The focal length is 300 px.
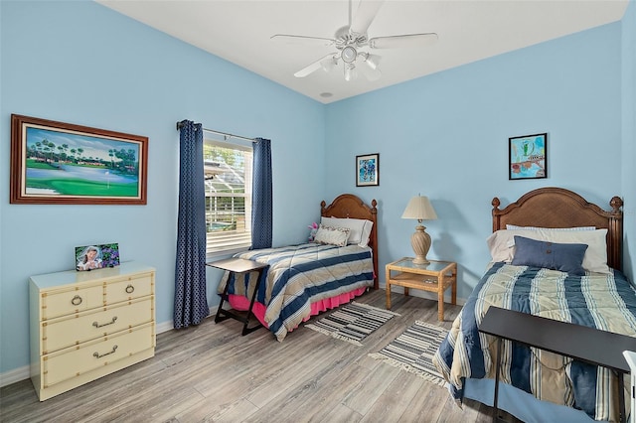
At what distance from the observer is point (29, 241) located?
2.11 meters

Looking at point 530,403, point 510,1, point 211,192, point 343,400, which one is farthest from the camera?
point 211,192

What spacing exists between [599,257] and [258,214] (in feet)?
11.0

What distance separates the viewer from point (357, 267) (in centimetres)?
370

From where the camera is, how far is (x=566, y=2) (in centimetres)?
242

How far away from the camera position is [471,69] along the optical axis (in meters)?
3.46

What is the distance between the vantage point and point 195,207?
2943 mm

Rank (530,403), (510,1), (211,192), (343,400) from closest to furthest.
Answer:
(530,403), (343,400), (510,1), (211,192)

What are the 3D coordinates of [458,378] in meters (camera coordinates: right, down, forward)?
(0.78, 0.93, 1.66)

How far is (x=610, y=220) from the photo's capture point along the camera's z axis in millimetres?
2709

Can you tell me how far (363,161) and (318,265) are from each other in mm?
1903

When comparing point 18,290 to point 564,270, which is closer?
point 18,290

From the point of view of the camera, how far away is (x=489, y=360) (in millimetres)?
1625

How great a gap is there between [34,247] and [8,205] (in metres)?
0.33

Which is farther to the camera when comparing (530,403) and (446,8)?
(446,8)

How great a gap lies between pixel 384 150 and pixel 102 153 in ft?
10.6

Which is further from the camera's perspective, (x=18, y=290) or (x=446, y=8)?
(x=446, y=8)

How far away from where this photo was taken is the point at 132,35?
2619 mm

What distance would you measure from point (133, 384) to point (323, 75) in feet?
11.9

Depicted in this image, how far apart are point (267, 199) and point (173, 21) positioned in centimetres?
201

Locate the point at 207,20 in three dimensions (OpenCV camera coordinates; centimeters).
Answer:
(-99, -170, 265)

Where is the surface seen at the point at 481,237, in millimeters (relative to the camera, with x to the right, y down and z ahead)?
(1871, 301, 3406)

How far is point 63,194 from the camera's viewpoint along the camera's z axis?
225 cm
